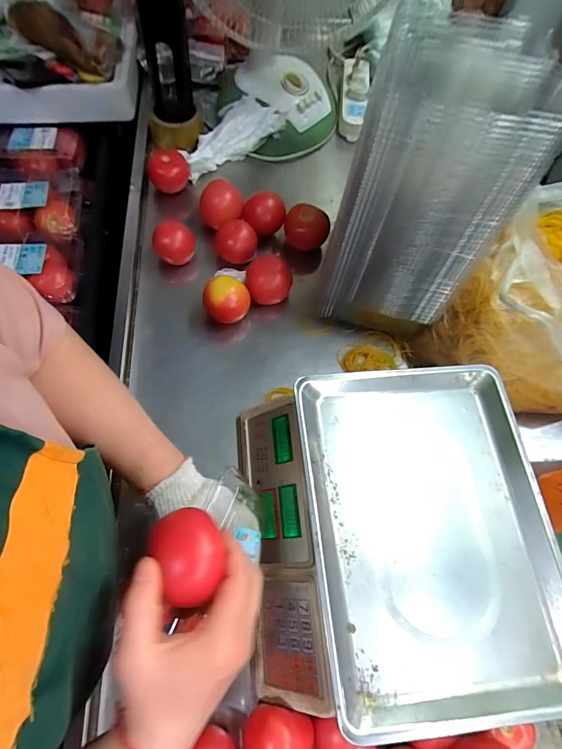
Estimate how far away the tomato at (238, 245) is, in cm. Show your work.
Edges: (236, 218), (236, 266)
Physical size: about 7.6 cm
Apparent size = 266 - 218 = 48 px
Focal length: about 370 px
Distance = focal length * physical size / apparent size = 370 * 7.6 / 48 = 58.6 cm
